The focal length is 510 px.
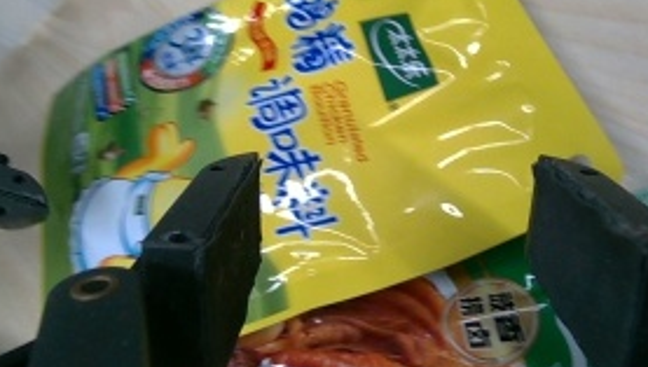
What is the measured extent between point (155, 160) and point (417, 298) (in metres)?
0.104

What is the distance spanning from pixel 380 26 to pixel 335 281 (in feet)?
0.295

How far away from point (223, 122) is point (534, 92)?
0.105m

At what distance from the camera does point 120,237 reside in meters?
0.184

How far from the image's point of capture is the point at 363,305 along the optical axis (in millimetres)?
159

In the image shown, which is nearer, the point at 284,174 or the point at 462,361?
the point at 462,361

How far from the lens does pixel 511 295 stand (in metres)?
0.140

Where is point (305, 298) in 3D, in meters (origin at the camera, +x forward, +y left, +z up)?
(0.157, 0.005, -0.035)

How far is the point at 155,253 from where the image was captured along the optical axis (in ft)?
0.232

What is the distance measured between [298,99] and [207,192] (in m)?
0.095

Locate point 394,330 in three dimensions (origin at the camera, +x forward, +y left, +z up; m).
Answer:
(0.149, -0.020, -0.042)

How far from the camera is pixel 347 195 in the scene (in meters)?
0.163

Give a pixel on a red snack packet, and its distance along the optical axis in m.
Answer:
(366,351), 0.148 m

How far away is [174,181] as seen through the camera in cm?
18.1

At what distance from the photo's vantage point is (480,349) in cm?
13.7

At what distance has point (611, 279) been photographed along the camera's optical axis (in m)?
0.075

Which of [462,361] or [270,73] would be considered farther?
[270,73]

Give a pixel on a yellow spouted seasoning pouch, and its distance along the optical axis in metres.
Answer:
(377, 106), 0.171 metres

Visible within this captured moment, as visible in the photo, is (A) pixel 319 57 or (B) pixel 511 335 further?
(A) pixel 319 57
